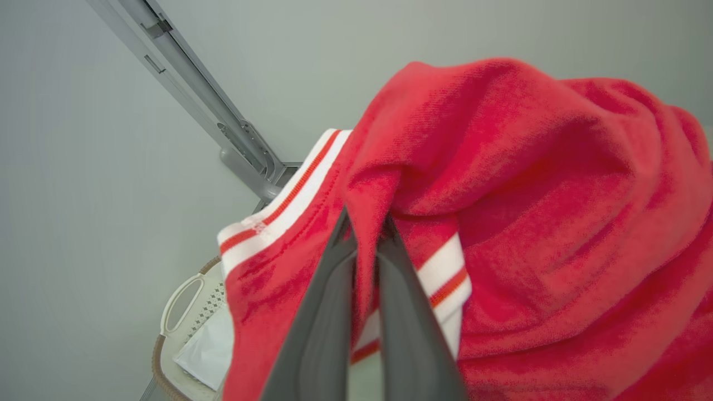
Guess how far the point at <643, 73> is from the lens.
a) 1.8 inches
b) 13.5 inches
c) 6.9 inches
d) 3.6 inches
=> b)
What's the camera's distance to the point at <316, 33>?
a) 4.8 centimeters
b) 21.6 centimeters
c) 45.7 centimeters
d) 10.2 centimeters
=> c)
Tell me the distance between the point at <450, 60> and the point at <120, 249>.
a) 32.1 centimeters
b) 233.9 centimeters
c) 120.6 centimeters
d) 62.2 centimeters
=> d)
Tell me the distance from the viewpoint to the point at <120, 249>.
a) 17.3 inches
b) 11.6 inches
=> a)
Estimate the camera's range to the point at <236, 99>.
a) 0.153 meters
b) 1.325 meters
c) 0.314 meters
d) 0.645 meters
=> d)
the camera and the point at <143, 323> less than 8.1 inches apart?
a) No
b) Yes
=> a)
